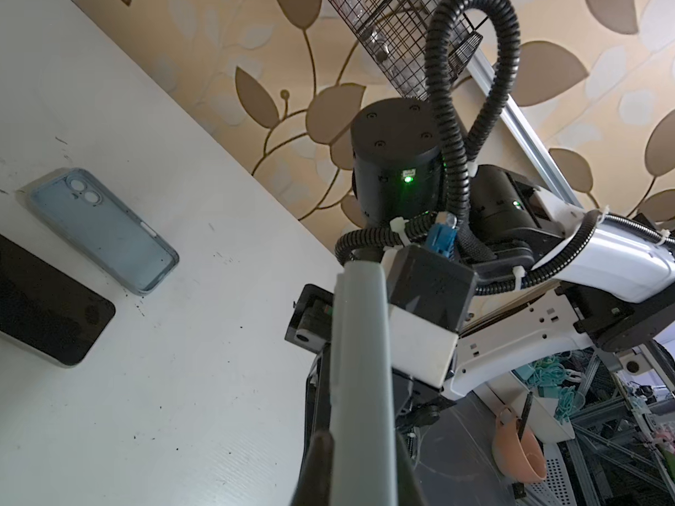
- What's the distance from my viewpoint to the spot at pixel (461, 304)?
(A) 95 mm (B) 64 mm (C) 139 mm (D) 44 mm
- (C) 139 mm
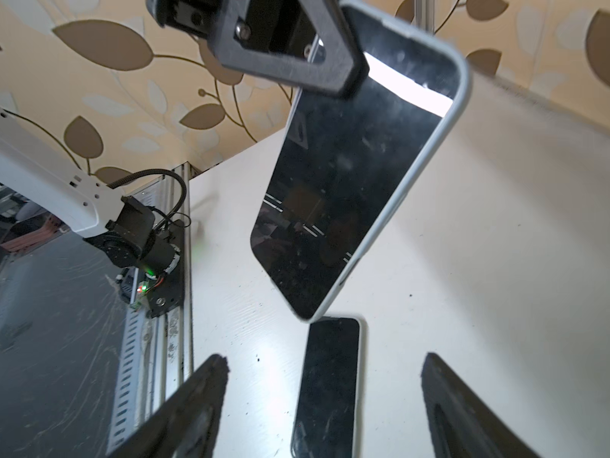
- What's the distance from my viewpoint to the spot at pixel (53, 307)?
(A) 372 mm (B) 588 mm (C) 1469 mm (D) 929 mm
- (B) 588 mm
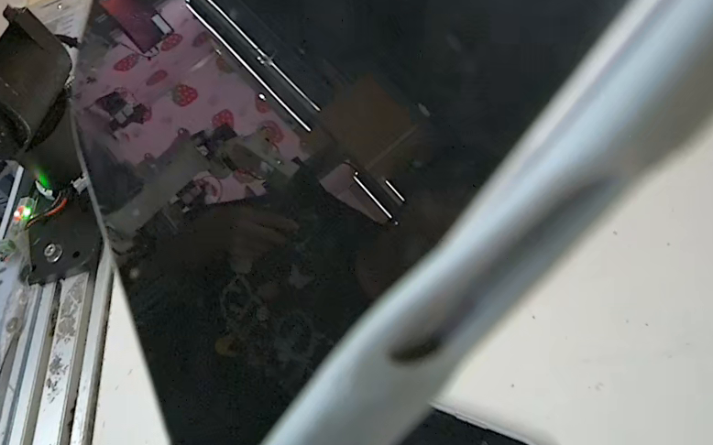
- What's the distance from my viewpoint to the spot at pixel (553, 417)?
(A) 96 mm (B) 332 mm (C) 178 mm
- (B) 332 mm
